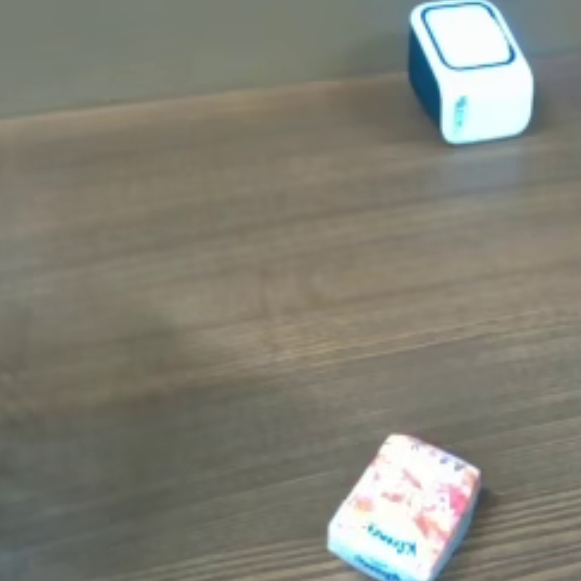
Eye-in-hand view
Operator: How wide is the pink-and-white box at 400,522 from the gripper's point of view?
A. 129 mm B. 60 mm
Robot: B
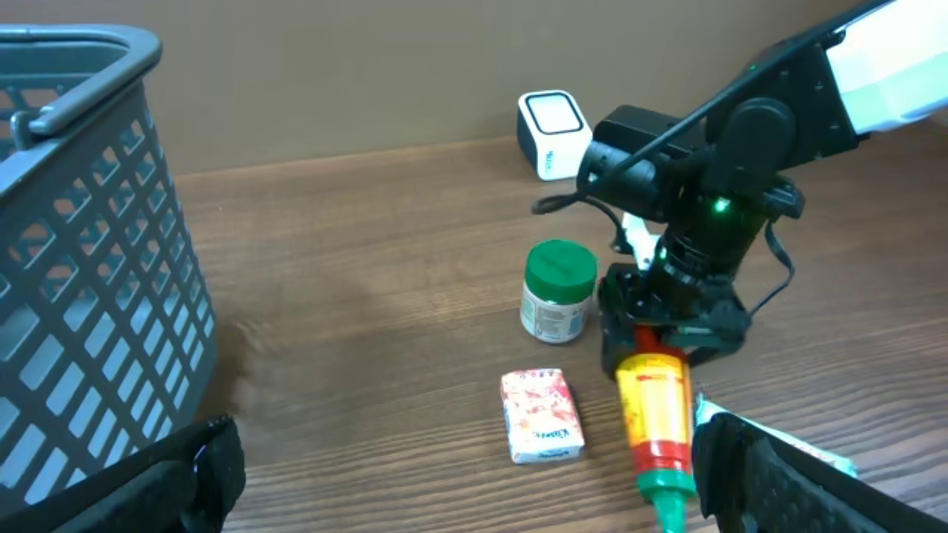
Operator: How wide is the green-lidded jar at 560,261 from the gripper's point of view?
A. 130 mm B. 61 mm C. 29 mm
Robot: B
